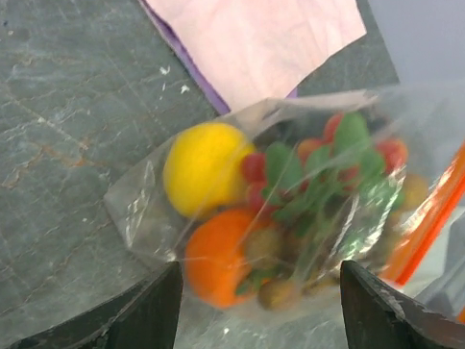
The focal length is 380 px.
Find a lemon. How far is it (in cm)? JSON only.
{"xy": [203, 176], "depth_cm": 27.6}
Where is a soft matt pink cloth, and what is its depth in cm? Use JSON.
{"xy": [254, 41], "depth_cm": 43.8}
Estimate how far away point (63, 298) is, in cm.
25.2
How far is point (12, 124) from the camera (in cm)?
25.8
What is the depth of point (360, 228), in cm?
20.3
